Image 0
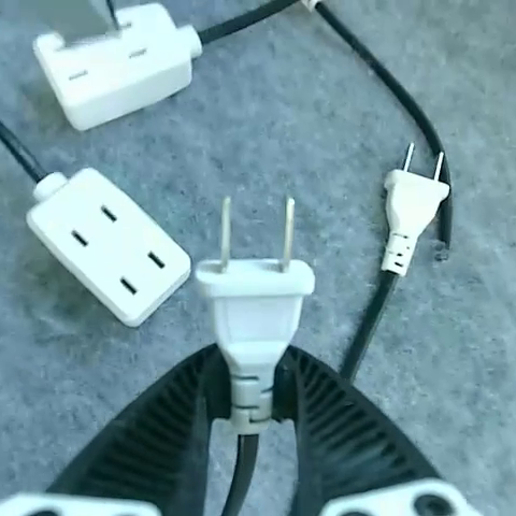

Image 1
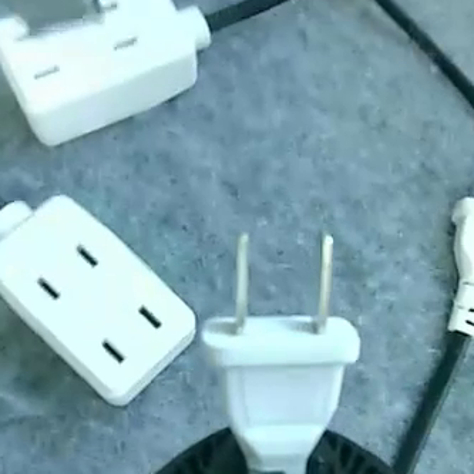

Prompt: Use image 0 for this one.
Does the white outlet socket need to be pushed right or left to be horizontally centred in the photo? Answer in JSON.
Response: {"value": "right"}

